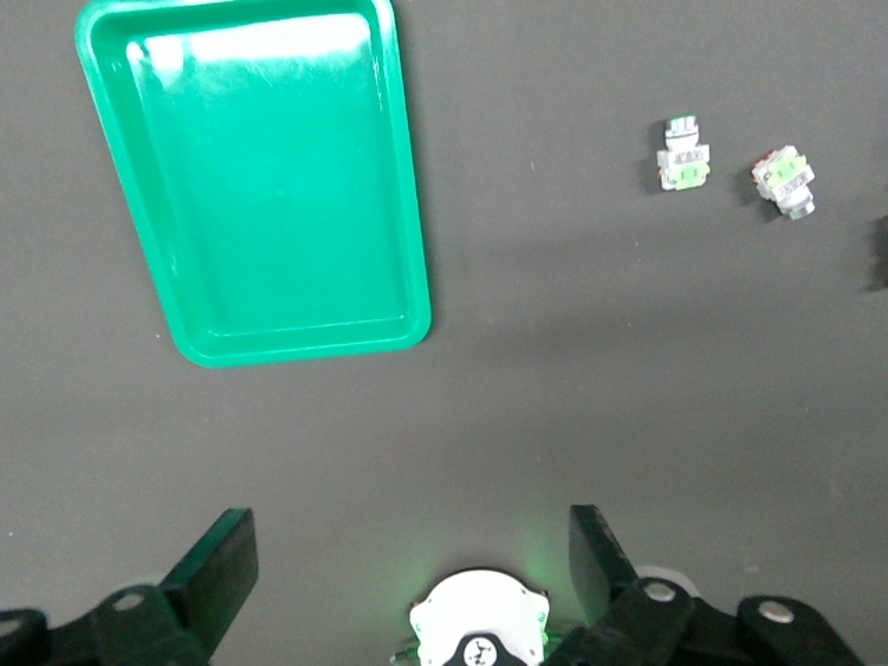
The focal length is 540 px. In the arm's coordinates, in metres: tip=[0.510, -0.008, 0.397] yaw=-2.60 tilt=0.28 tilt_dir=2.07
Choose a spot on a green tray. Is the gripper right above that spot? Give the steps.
Green tray: at (254, 114)
Where the gripper would land: (440, 258)
Error right in the image ≈ -0.166 m
Error up in the image ≈ 0.138 m
Image right, in the arm's axes = (cos(yaw), sin(yaw)) = (cos(-2.60), sin(-2.60)) = (-0.857, -0.516)
Image up, in the arm's axes = (-sin(yaw), cos(yaw)) = (0.516, -0.857)
Move = error right × image right + error up × image up = -0.166 × (-0.857, -0.516) + 0.138 × (0.516, -0.857) = (0.213, -0.033) m
New position = tip + move = (0.510, -0.008) + (0.213, -0.033) = (0.723, -0.041) m
Length of the move = √(0.213² + (-0.033)²) = 0.216 m
Lined up (within 0.02 m)? 0.216 ≥ 0.02, so no
